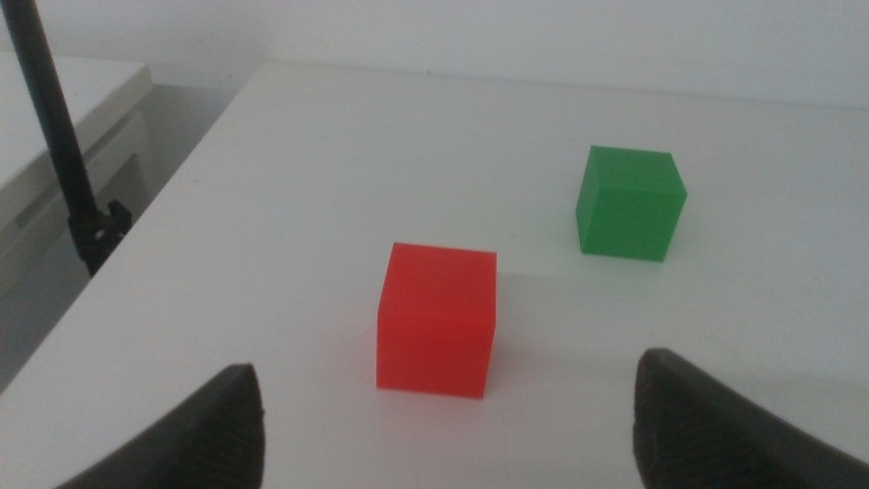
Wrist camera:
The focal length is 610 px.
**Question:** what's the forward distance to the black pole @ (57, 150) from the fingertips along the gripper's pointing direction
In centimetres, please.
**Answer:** 30.1 centimetres or so.

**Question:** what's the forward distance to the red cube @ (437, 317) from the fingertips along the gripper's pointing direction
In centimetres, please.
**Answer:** 12.8 centimetres or so.

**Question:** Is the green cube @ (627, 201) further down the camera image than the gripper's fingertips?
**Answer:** No.

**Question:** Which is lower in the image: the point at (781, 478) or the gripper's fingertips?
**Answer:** In the image, the point at (781, 478) appears lower than the gripper's fingertips.

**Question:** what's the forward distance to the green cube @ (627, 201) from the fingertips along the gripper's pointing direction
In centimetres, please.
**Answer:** 23.4 centimetres or so.

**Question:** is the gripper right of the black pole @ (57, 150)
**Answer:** Yes

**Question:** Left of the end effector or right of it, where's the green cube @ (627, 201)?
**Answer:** From what I can see, right.

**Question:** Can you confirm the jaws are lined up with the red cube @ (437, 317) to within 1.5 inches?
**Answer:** No

